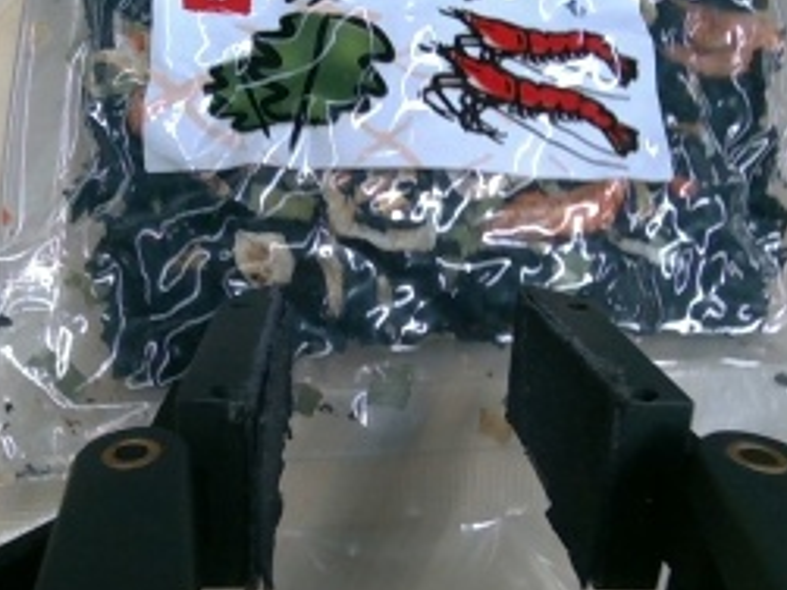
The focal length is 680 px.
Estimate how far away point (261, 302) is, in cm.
9.5
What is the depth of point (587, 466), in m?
0.07
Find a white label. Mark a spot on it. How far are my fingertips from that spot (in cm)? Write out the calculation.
Where the fingertips would meet: at (403, 337), depth: about 11.2 cm
White label: at (415, 29), depth: about 13.7 cm
Ahead = object depth - fingertip depth = 13.7 - 11.2 = 2.5 cm
Right of the fingertips: about 0.5 cm
Down from the fingertips: about -6.1 cm
Straight-line distance = sqrt(ahead^2 + right^2 + down^2) = sqrt(2.5^2 + 0.5^2 + (-6.1)^2) = 6.6 cm
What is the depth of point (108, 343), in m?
0.12
